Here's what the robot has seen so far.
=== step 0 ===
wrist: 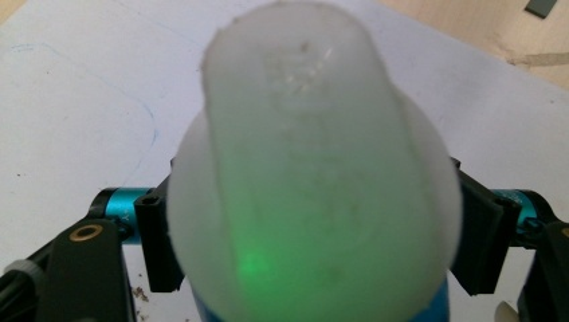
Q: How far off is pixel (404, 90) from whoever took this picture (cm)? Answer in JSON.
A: {"value_cm": 24.1}
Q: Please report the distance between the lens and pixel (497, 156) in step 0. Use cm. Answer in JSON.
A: {"value_cm": 22.3}
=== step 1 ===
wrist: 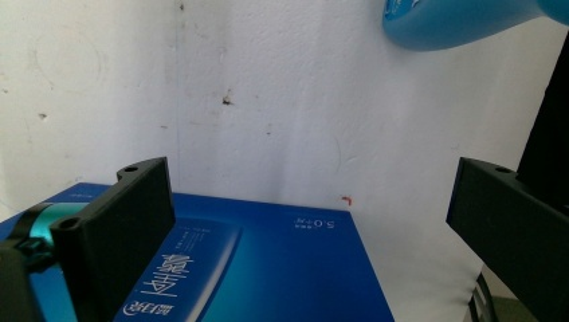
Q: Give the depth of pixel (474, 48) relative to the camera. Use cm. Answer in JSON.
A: {"value_cm": 22.5}
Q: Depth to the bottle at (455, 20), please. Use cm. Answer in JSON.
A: {"value_cm": 13.6}
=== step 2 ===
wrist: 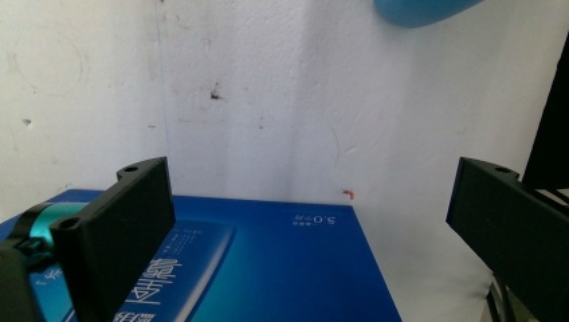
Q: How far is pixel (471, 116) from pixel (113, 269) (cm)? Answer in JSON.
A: {"value_cm": 25.4}
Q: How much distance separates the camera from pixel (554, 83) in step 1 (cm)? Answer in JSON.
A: {"value_cm": 23.3}
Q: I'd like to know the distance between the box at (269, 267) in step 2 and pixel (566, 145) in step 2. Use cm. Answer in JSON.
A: {"value_cm": 25.7}
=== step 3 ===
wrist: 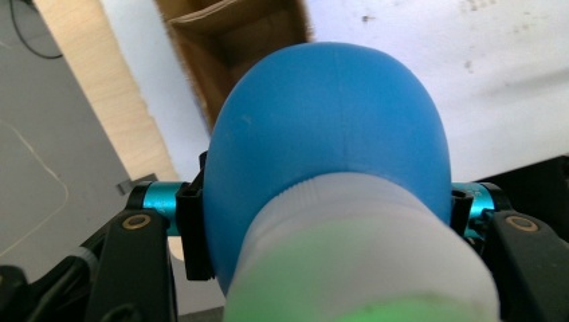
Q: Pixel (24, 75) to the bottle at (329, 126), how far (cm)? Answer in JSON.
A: {"value_cm": 140.9}
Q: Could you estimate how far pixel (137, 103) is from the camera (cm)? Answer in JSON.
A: {"value_cm": 39.8}
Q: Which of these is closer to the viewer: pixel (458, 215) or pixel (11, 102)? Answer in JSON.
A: {"value": "pixel (458, 215)"}
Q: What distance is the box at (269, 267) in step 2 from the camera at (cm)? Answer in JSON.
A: {"value_cm": 16.4}
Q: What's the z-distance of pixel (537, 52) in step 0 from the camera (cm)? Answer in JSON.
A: {"value_cm": 26.9}
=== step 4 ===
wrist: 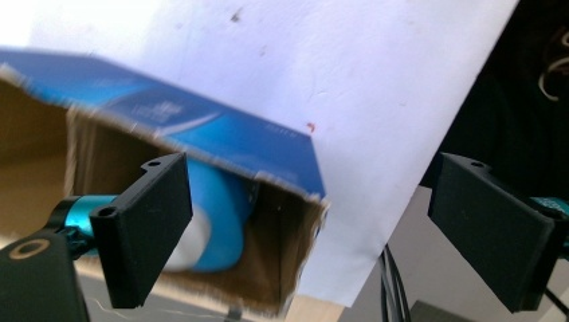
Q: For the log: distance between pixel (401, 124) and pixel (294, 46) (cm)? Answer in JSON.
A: {"value_cm": 14.4}
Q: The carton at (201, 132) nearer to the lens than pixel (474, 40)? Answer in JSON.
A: {"value": true}
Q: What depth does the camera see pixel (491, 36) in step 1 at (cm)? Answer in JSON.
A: {"value_cm": 22.2}
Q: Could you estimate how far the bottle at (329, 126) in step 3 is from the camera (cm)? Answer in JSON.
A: {"value_cm": 8.3}
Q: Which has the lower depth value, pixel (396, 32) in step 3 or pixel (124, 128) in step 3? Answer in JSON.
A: {"value": "pixel (396, 32) in step 3"}
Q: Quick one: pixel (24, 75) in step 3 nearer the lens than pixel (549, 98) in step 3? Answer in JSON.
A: {"value": false}
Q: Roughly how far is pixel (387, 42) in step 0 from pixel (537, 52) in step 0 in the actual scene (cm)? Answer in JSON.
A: {"value_cm": 14.6}
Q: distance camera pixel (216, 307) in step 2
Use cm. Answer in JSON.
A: {"value_cm": 13.5}
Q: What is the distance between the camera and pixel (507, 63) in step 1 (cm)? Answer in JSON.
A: {"value_cm": 22.8}
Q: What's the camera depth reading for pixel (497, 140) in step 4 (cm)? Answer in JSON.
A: {"value_cm": 39.6}
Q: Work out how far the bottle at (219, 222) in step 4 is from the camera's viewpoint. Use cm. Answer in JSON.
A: {"value_cm": 20.5}
